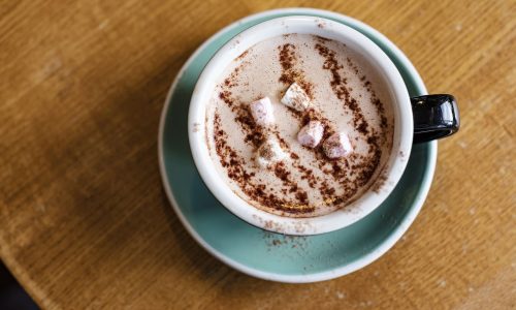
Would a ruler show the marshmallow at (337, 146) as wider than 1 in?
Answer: Nope.
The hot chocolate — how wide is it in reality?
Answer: Around 3.8 in, I'd say.
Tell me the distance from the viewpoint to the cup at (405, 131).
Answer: Roughly 14.7 in from the viewpoint.
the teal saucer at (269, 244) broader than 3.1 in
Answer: Yep.
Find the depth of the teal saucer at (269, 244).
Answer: I'd estimate 16.6 in.
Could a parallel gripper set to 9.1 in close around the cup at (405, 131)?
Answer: Yep.
